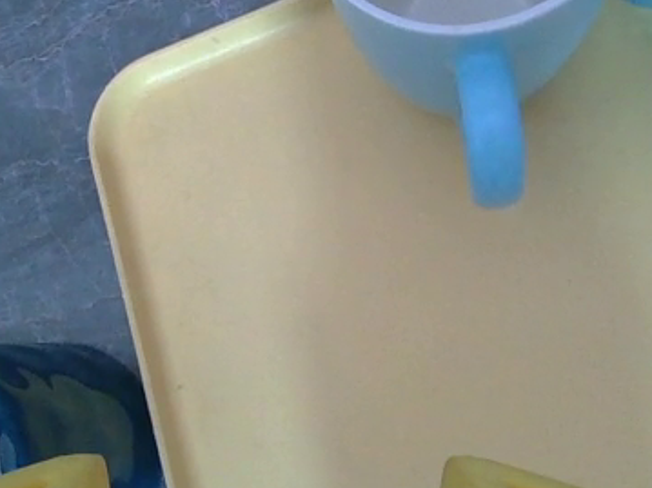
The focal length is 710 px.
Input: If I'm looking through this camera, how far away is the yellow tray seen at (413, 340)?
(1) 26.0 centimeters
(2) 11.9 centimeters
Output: 1
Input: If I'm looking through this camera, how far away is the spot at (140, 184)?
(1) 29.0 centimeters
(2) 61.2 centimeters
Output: 1
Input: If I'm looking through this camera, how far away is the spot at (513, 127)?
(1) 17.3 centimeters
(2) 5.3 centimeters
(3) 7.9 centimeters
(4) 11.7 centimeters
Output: 1
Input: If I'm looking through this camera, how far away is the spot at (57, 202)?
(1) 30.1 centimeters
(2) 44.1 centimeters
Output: 1
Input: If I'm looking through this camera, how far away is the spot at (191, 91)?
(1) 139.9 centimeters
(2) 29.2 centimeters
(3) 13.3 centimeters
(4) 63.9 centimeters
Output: 2
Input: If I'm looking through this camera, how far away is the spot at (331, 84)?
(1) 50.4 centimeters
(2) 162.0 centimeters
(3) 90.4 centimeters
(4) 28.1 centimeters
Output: 4
